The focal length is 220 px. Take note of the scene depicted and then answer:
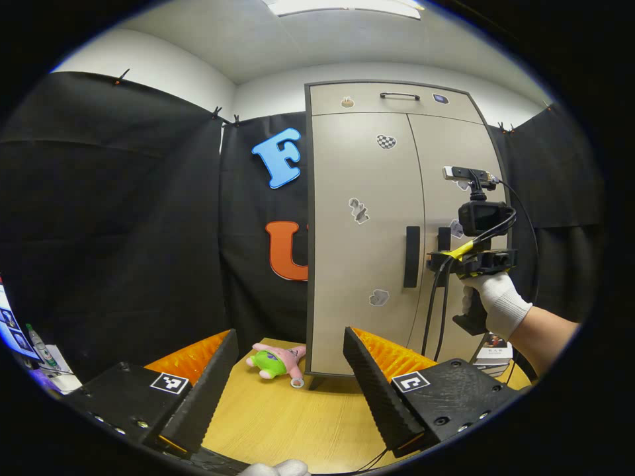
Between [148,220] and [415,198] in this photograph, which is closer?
[415,198]

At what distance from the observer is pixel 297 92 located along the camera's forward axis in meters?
1.104

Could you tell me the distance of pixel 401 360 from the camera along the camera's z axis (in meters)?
0.094

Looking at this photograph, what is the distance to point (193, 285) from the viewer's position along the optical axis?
78.0 centimetres

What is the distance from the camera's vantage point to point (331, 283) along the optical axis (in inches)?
18.56

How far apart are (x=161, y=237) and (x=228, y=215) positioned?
370mm

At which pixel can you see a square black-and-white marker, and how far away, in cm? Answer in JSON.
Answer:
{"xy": [168, 382], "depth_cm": 5.3}

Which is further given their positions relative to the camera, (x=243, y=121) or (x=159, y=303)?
(x=243, y=121)

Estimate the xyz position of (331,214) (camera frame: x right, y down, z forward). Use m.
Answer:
(0.030, -0.058, 0.460)

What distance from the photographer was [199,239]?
82.2 cm

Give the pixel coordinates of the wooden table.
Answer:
[283, 423]

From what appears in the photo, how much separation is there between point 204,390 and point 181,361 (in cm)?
2.8

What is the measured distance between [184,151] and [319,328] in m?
0.927

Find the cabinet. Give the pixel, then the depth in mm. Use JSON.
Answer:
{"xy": [363, 219], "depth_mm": 449}

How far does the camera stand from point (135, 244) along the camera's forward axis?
55.3 cm

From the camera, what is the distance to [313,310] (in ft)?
1.599

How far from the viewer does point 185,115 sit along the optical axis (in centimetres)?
67.4

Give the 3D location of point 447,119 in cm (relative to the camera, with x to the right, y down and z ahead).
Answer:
(35.6, -35.3, 39.8)

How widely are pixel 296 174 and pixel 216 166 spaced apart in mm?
398

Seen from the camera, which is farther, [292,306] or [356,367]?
[292,306]
